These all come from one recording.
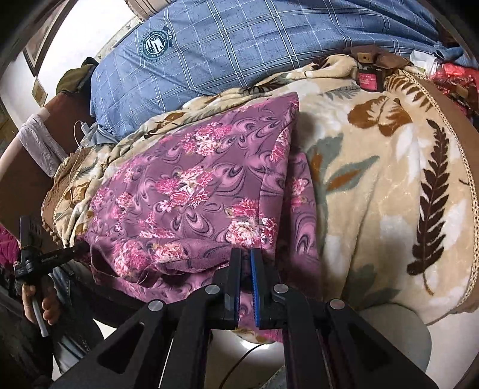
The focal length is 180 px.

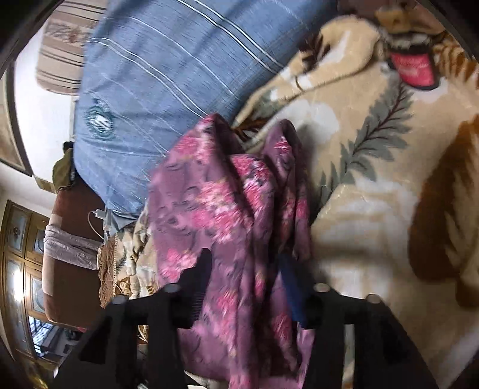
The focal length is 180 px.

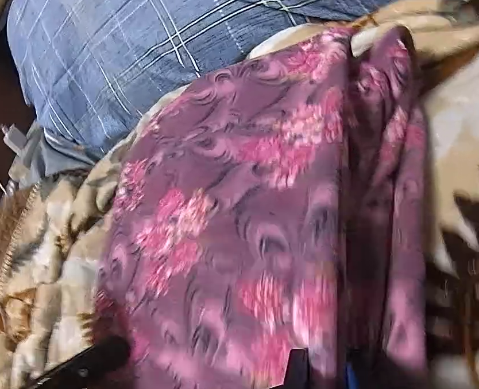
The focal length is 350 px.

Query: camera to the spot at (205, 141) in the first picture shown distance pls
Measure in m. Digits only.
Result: 0.22
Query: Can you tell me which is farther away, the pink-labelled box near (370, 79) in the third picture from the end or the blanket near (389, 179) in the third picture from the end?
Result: pink-labelled box
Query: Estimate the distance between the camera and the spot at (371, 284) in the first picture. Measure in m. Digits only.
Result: 0.13
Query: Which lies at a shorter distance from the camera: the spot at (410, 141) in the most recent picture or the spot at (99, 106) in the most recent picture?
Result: spot at (410, 141) in the most recent picture
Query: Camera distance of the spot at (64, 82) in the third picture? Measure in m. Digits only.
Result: 0.56
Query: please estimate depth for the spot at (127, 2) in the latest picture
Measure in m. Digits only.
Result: 0.43
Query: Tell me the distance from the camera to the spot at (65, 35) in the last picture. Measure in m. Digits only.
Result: 0.51
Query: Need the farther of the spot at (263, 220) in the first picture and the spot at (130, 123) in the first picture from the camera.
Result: spot at (130, 123) in the first picture
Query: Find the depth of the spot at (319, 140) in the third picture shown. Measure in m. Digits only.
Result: 0.17
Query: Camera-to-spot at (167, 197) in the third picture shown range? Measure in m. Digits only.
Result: 0.21
